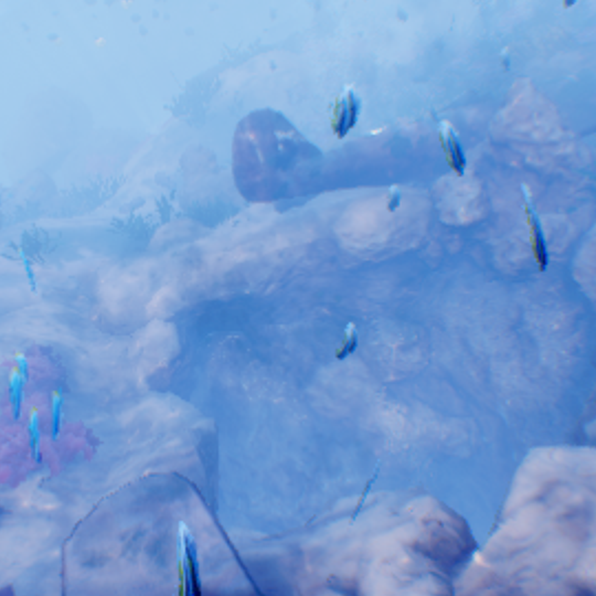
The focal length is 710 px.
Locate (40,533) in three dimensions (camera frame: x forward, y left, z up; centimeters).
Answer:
(1057, 409, -374)

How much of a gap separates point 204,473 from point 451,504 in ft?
28.9

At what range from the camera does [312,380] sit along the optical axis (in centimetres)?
1680

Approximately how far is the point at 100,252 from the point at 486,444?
11.3 meters

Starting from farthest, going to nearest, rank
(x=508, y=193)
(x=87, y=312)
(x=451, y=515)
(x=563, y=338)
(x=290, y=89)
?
1. (x=290, y=89)
2. (x=87, y=312)
3. (x=508, y=193)
4. (x=563, y=338)
5. (x=451, y=515)

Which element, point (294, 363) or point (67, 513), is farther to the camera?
point (294, 363)

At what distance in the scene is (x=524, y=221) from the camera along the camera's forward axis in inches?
560

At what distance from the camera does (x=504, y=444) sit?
15.7 metres

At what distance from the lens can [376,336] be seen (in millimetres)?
16121

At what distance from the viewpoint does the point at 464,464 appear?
1746cm

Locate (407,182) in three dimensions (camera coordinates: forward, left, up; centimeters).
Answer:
(1645, -223, 254)

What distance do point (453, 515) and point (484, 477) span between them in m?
9.46

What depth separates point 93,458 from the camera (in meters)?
12.8

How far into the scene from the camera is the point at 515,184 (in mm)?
15083

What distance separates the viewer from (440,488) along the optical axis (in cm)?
1806

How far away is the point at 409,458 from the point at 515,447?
256 cm

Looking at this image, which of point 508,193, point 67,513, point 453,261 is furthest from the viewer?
point 453,261

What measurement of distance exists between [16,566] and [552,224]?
11062 millimetres

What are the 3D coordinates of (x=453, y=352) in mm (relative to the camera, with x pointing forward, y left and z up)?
(15704, -3067, -1147)

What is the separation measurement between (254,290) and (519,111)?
20.8 feet

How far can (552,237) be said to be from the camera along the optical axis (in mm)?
14071

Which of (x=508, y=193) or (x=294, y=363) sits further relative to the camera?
(x=294, y=363)
